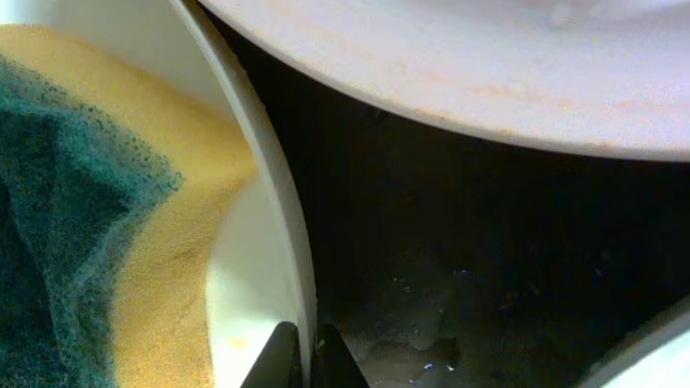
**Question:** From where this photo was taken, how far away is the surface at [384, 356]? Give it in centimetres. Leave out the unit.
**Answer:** 10.0

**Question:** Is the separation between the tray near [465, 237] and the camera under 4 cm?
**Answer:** no

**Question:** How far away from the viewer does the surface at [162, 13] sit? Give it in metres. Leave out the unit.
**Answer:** 0.093

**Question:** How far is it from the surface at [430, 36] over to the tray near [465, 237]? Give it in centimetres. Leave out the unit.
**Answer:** 3.6

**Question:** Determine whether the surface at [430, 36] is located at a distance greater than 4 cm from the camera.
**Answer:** yes

